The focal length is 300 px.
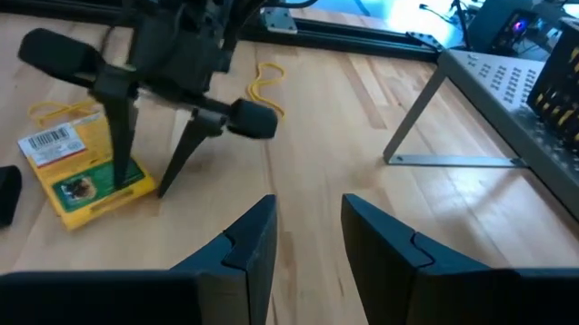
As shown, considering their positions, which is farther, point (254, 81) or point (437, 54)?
point (437, 54)

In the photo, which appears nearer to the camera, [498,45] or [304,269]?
[304,269]

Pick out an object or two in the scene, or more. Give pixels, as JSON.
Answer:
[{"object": "yellow band", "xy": [265, 81]}]

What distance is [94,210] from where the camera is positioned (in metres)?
0.229

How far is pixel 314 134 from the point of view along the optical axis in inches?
13.84

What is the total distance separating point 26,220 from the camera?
0.220 m

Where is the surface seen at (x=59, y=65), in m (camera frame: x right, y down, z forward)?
(-0.157, -0.066, 0.198)

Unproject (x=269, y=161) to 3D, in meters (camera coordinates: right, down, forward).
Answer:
(-0.021, -0.001, 0.310)

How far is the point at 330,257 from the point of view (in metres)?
0.251

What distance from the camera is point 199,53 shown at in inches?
8.61

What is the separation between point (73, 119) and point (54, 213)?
11.3 centimetres

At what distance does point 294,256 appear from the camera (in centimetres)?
24.5

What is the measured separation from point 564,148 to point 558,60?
0.054 meters

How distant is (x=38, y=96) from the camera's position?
12.09 inches

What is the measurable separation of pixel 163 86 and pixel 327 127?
0.201m

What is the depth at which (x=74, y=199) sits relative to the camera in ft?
0.748

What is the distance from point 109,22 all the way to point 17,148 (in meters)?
0.256

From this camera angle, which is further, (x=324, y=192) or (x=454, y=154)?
(x=454, y=154)
